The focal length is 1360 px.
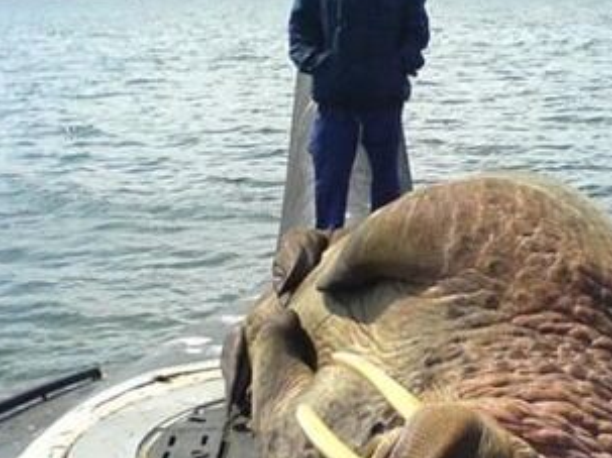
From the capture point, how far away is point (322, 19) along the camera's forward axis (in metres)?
8.28

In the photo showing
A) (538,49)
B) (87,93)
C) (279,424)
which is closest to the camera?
(279,424)

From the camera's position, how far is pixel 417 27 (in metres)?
8.28

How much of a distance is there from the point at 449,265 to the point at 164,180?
23.5 m

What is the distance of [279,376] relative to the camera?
5.90 m

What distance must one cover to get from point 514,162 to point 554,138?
182 inches

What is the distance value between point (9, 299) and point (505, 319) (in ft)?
51.2

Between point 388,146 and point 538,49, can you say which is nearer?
point 388,146

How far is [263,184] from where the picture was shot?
88.9 ft

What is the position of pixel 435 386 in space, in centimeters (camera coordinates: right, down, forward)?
(48, 58, 502)

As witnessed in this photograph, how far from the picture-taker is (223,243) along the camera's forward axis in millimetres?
21972

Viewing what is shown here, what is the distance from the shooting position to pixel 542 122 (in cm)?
3558

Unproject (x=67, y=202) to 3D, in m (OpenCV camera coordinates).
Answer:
(-4.53, -0.50, 26.51)

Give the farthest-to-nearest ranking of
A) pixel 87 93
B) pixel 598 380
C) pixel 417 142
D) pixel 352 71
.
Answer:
pixel 87 93 > pixel 417 142 > pixel 352 71 > pixel 598 380

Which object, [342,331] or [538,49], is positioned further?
[538,49]

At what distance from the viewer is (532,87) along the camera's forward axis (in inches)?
1842

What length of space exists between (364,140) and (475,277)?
3.45m

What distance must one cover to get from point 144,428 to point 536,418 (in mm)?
3166

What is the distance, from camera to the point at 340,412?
523 centimetres

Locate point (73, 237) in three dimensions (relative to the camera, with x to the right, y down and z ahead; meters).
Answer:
(-3.91, 0.14, 23.48)

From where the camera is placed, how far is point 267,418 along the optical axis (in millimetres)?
5770

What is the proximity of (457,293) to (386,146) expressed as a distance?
11.1ft

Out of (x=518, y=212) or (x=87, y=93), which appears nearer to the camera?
(x=518, y=212)
